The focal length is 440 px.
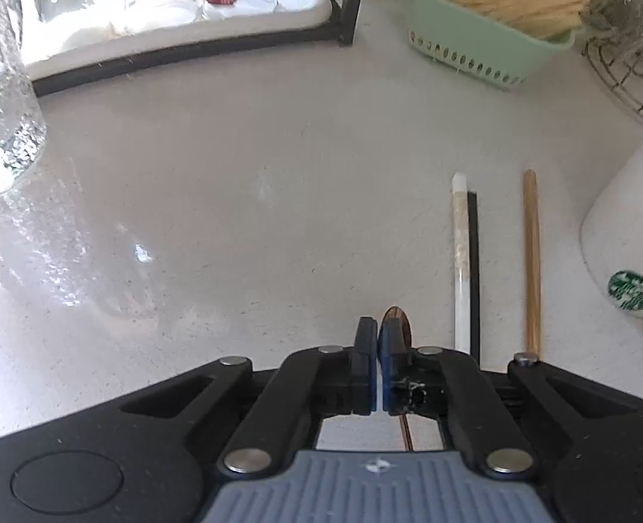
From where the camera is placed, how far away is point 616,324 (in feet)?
0.694

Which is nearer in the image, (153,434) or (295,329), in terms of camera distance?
(153,434)

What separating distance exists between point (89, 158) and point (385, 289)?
7.40 inches

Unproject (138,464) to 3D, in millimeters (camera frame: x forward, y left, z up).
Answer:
(60, 29, -32)

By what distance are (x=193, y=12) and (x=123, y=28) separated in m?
0.058

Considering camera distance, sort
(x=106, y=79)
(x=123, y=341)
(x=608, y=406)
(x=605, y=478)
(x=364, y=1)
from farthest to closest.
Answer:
(x=364, y=1)
(x=106, y=79)
(x=123, y=341)
(x=608, y=406)
(x=605, y=478)

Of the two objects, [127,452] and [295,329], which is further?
[295,329]

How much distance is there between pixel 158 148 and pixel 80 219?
0.063 metres

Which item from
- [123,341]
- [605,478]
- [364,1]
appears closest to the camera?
[605,478]

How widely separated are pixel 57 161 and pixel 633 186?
1.078ft

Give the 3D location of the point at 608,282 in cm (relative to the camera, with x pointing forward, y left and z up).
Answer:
(21.5, -16.2, -1.5)

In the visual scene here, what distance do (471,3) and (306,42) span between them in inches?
4.95

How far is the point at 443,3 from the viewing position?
0.809ft

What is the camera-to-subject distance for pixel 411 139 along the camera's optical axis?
0.265 metres

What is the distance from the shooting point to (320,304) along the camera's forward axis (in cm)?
20.6

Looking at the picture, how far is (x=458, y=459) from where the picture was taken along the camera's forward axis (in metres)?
0.061

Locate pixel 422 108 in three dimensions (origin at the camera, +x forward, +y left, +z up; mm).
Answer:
(281, -66, 103)

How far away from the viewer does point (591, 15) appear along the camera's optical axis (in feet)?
1.176

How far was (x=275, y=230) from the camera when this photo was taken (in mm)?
224

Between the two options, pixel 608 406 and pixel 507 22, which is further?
pixel 507 22

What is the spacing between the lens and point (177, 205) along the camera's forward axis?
0.743 ft

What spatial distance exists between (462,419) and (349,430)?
0.115 meters

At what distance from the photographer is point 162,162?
0.240 metres
